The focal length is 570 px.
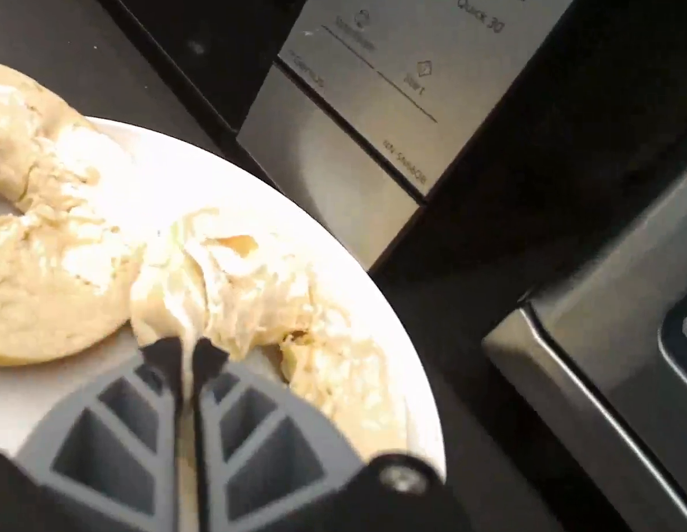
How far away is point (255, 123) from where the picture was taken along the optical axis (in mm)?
234

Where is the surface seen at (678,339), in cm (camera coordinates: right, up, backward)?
(8.9, -2.0, -16.1)

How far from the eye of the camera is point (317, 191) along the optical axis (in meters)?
0.22

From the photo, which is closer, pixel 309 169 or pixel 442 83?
pixel 442 83

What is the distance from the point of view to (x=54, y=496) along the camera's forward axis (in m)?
0.07

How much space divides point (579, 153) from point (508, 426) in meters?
0.11

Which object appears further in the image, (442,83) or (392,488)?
(442,83)

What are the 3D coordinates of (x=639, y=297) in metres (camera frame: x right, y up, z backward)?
(0.080, -0.009, -0.164)

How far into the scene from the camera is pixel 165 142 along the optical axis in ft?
0.63

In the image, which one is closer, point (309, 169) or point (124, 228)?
point (124, 228)

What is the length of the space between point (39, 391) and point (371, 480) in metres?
0.09

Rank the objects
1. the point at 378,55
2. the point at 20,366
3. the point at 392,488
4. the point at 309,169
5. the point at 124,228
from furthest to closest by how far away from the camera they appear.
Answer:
1. the point at 309,169
2. the point at 378,55
3. the point at 124,228
4. the point at 20,366
5. the point at 392,488

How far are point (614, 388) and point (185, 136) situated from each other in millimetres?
192

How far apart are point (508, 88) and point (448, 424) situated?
116 mm

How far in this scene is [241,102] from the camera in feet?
0.78

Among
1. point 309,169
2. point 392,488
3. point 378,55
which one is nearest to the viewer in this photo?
point 392,488

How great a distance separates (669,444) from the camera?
164mm

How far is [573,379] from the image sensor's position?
177 mm

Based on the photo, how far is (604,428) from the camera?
0.570 feet

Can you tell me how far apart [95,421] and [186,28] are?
223 millimetres

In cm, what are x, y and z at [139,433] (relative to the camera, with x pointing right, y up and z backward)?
(-3.3, -2.9, -9.3)

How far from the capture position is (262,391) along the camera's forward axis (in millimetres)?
100

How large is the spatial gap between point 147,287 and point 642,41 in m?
0.15
